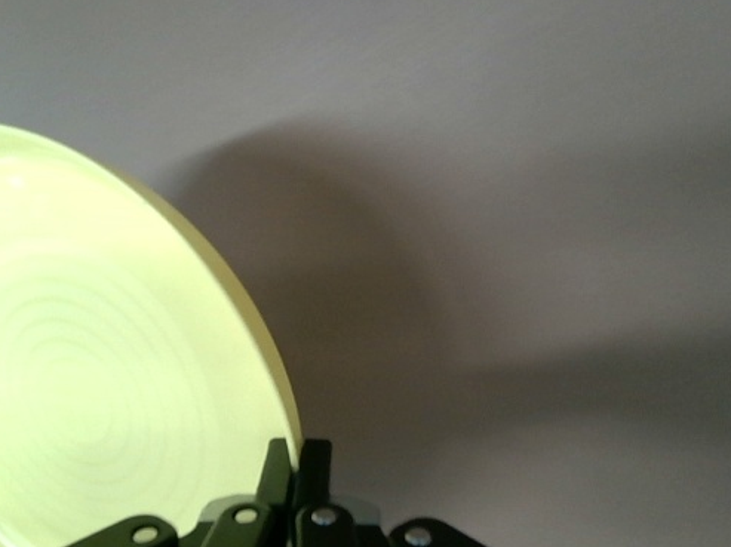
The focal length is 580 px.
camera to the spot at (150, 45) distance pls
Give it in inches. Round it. roughly 9 inches
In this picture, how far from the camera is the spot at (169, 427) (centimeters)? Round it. roughly 18 centimeters
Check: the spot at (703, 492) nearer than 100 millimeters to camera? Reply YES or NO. NO
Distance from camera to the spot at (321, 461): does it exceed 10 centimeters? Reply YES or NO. YES
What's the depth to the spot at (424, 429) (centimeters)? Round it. roughly 24 centimeters
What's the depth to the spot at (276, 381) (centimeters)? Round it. roughly 15 centimeters
